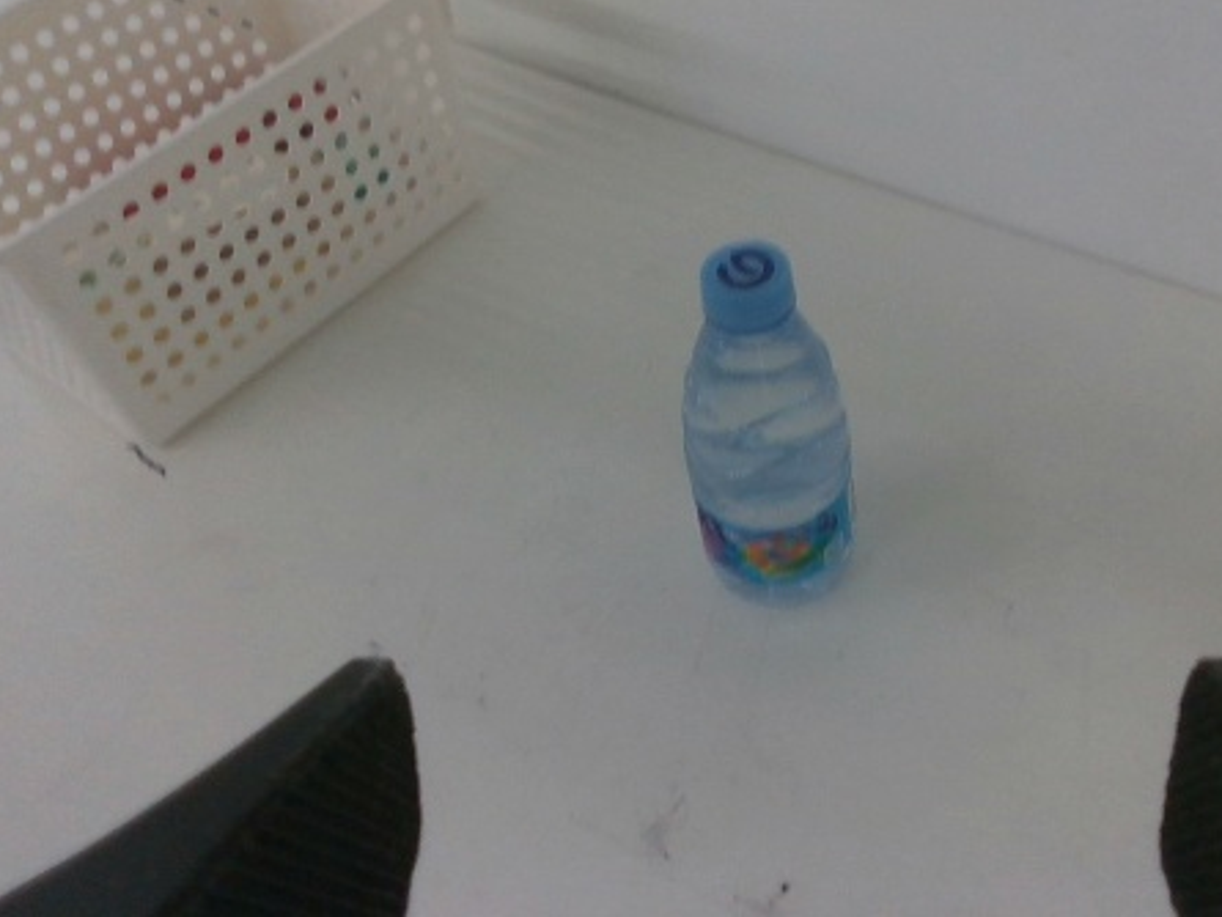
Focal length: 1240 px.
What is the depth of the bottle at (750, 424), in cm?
45.0
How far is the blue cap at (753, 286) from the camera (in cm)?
40.9
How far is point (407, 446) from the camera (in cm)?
61.0
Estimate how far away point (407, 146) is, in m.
0.652
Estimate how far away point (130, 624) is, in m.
0.553
